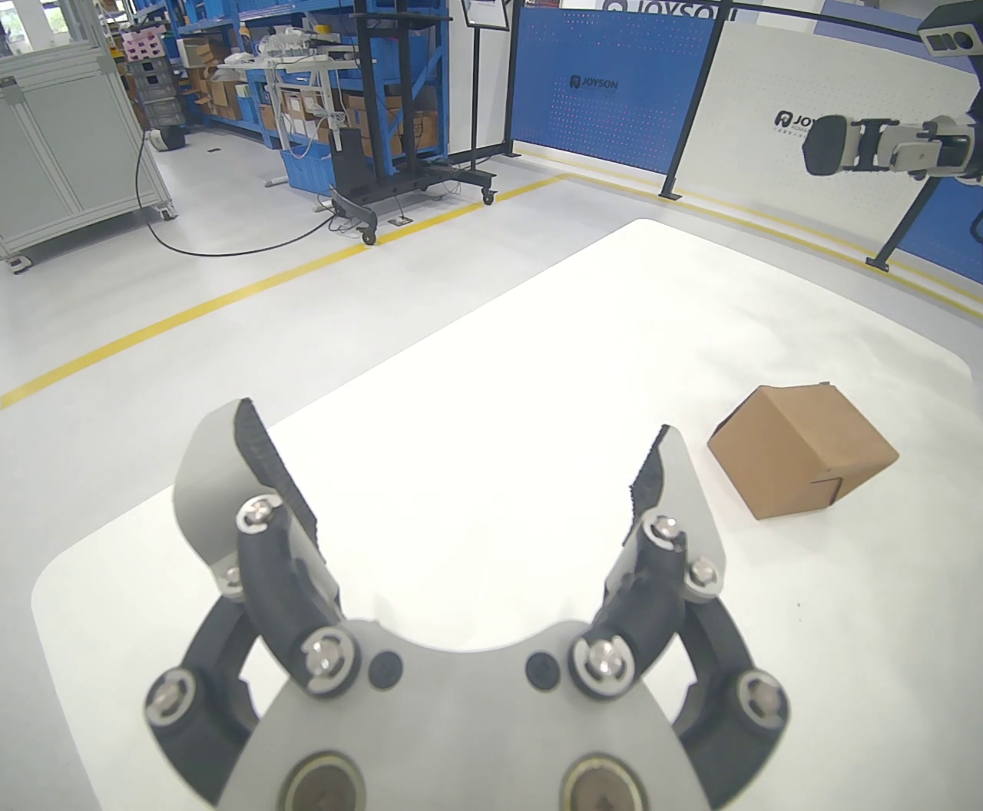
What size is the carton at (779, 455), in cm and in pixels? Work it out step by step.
True span ≈ 11.2 cm
Edge pixels: (734, 486), (853, 406)
Span in the image = √((853 − 734)² + (486 − 406)²) = 143 px
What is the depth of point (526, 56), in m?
2.822
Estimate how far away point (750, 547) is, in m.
0.282
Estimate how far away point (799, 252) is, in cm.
216.5
